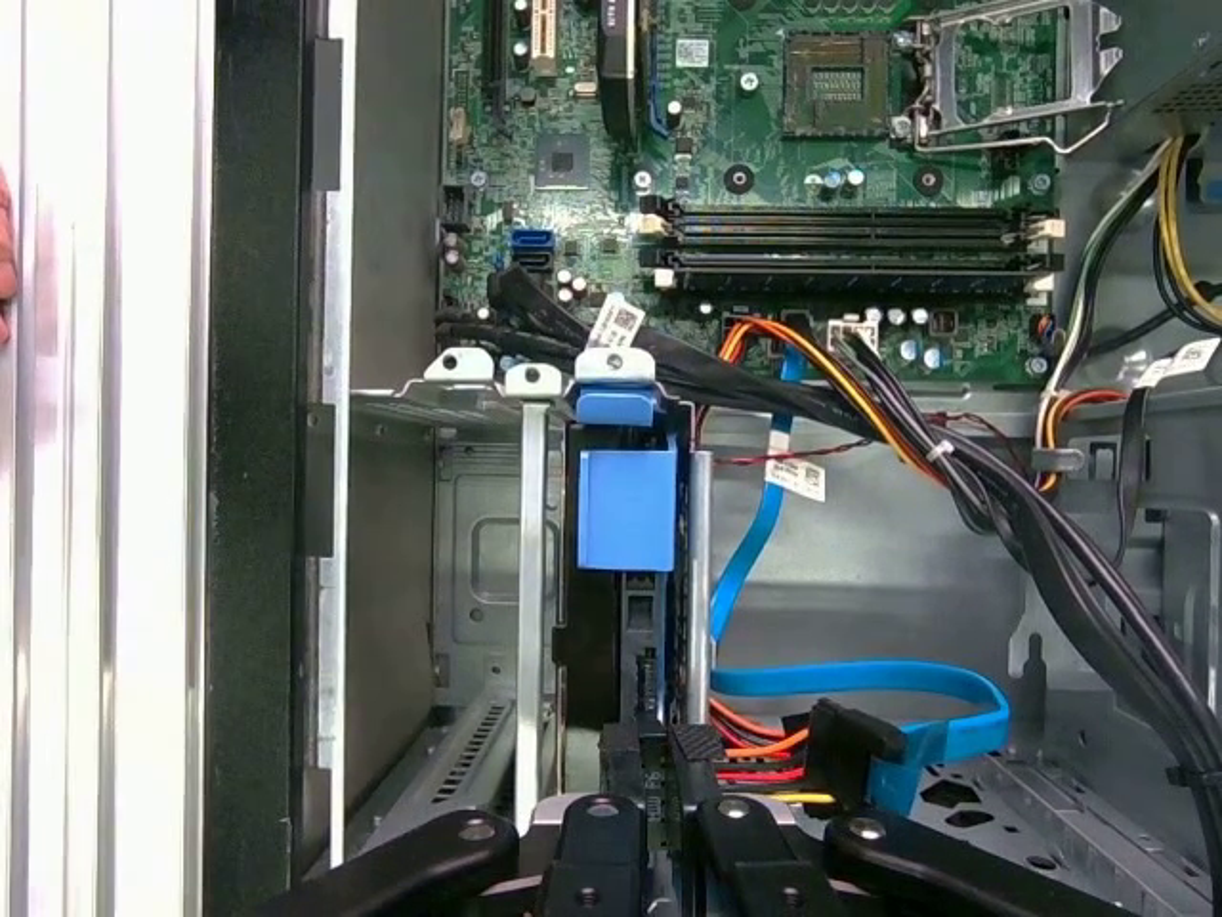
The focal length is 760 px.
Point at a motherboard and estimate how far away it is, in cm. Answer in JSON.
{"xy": [711, 161], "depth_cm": 30.4}
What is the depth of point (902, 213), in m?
0.295
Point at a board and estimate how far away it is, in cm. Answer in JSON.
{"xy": [711, 42], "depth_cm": 30.4}
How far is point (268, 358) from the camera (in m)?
0.151
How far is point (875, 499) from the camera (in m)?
0.318
